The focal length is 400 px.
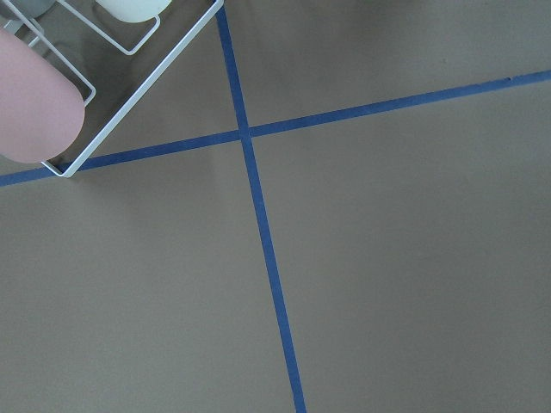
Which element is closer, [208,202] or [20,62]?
[20,62]

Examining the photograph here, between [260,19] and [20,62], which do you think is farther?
[260,19]

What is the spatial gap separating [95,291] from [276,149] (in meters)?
0.216

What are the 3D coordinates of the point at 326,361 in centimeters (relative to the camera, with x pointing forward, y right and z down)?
(38.1, 4.8, 14.5)

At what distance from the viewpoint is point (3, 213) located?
0.370 m

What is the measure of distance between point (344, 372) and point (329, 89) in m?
0.271

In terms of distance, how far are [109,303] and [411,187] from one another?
30.5 cm

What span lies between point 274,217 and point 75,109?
7.41 inches

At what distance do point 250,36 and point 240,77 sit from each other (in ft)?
0.133

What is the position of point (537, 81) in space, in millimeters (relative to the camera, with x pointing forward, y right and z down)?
(390, 256, -125)

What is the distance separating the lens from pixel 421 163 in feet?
1.264

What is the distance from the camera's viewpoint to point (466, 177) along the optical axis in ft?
1.269

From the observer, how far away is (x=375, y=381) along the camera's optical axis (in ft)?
1.254

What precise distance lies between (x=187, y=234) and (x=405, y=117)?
237 mm

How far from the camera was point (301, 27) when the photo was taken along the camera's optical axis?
0.382 metres

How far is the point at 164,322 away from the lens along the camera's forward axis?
37.5 centimetres

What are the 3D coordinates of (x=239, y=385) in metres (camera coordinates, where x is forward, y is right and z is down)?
(0.377, -0.034, 0.166)

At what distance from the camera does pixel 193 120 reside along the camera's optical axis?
0.377 meters

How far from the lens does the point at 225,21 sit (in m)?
0.379

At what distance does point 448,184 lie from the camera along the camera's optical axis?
38.6cm

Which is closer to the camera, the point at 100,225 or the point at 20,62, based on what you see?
the point at 20,62
